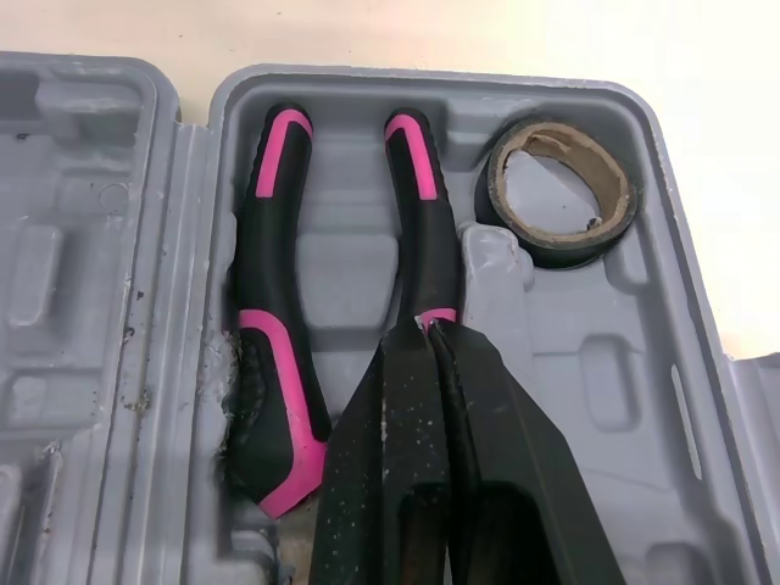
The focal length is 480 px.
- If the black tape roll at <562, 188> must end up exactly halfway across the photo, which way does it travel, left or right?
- Left.
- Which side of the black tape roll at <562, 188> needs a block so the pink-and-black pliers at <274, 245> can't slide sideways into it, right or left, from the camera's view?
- Left.
